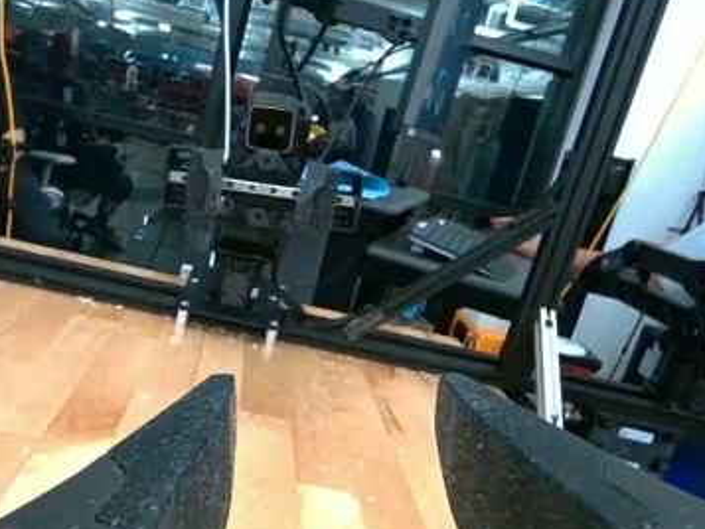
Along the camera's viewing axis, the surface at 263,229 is 627 millimetres out.
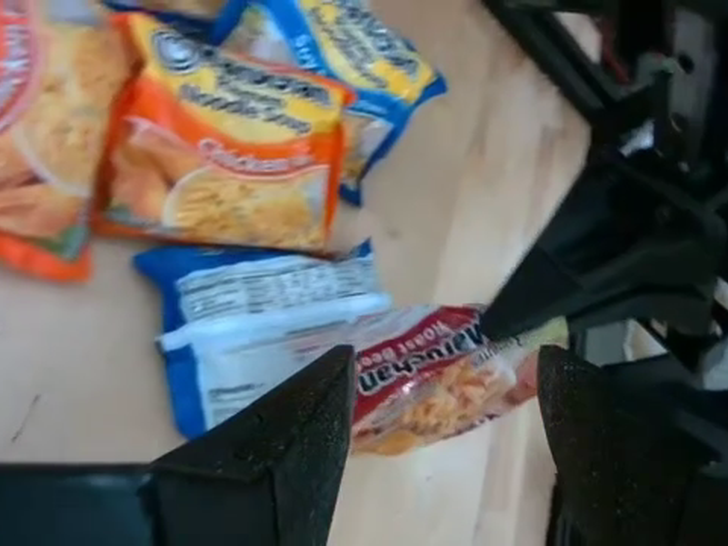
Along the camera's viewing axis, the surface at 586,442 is 80 millimetres out.
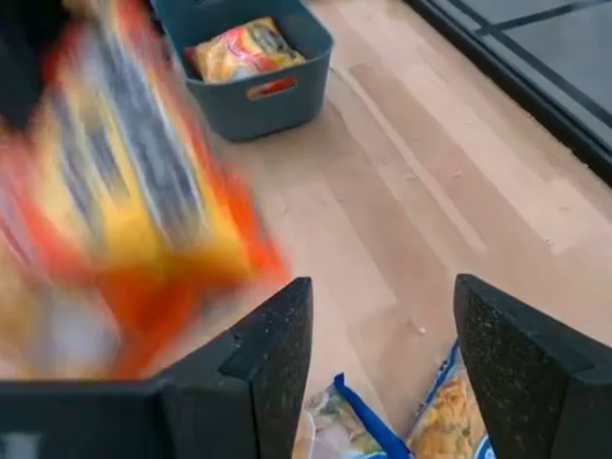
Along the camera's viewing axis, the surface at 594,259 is 320 millimetres out.
